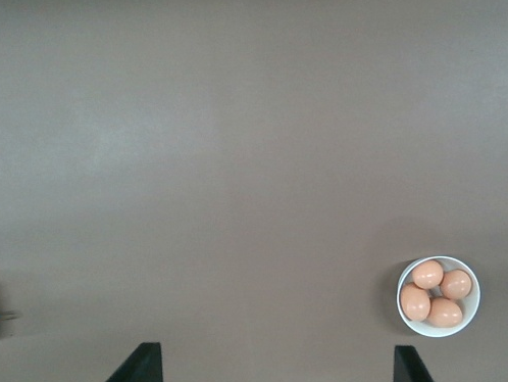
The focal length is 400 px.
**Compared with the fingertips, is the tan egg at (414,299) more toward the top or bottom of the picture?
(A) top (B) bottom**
A

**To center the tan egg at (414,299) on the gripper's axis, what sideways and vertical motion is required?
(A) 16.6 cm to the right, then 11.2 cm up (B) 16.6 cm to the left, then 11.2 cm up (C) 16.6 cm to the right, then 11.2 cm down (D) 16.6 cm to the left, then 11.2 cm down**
C

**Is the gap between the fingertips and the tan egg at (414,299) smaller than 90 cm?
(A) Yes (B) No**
A

